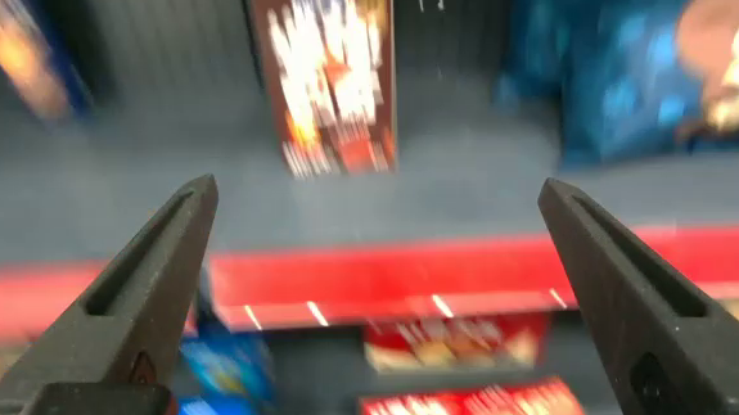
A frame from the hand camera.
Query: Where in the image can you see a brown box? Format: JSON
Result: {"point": [327, 81]}
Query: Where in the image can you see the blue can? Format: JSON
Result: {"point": null}
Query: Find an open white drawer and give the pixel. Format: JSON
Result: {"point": null}
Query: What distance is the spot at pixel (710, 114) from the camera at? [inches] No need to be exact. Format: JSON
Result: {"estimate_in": 11}
